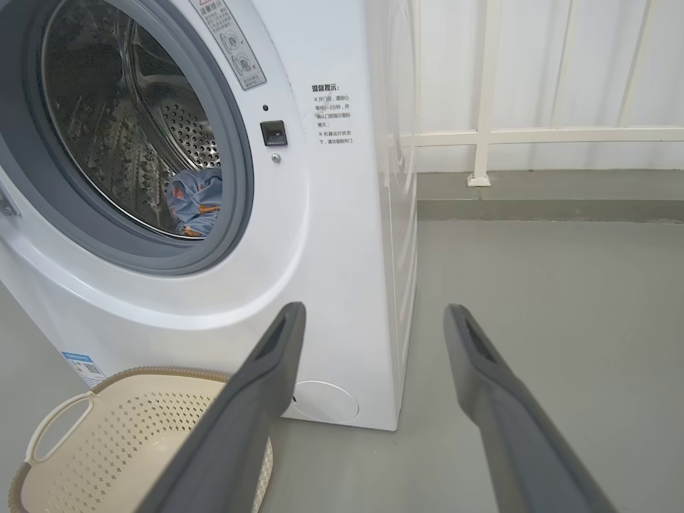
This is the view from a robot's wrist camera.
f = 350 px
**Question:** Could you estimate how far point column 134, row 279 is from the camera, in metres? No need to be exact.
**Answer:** Approx. 0.49 m.

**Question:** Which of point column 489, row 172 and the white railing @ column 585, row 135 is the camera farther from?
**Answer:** Point column 489, row 172.

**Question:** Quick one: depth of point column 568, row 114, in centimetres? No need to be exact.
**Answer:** Approx. 98 cm.

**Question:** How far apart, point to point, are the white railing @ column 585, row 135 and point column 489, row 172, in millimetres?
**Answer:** Approx. 302 mm.

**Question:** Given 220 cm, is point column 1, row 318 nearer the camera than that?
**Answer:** Yes.

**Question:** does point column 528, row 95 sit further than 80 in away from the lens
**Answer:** No.

